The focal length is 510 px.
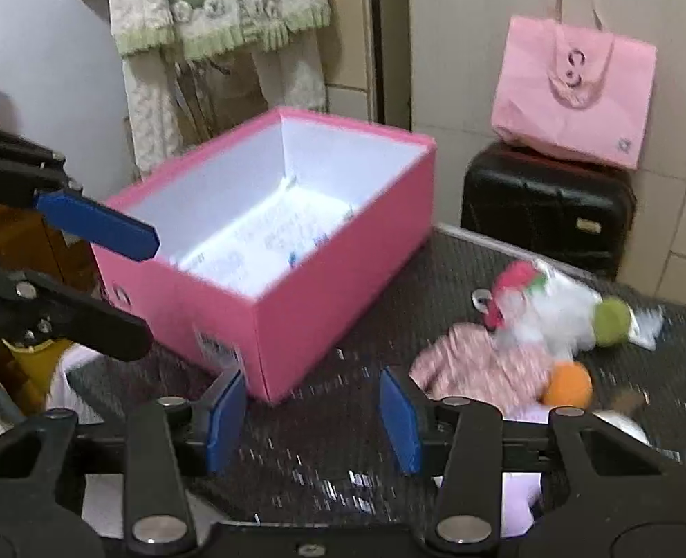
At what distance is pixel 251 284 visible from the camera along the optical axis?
50.4cm

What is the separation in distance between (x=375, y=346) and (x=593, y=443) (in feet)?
1.150

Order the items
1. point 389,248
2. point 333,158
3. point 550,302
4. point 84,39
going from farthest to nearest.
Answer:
point 84,39, point 333,158, point 389,248, point 550,302

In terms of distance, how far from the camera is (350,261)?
0.415 meters

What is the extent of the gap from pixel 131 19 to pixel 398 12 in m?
0.672

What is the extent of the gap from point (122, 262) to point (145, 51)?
2.640 ft

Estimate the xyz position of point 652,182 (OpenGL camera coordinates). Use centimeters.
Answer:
(71.0, 21.3, -100.9)

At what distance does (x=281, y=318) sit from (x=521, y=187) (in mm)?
752

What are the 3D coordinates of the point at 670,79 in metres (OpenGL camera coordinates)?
(0.696, 0.407, -0.862)

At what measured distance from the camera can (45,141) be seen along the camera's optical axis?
4.592ft

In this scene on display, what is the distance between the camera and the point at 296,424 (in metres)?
0.369

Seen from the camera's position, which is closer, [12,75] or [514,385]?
[514,385]

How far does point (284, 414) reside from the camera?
14.84 inches

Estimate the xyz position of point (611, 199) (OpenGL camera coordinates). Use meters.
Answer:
(0.520, 0.149, -0.889)

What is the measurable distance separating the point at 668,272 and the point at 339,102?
102.0 centimetres

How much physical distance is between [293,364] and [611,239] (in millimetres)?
777

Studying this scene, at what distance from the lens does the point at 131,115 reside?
42.64 inches

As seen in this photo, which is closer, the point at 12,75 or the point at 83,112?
the point at 12,75

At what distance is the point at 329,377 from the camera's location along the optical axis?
0.406 metres

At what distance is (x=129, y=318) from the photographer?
0.553 feet

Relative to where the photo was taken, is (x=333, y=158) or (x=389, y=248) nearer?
(x=389, y=248)

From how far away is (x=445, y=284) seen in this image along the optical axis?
19.45 inches

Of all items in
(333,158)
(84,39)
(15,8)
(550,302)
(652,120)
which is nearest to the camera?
(550,302)
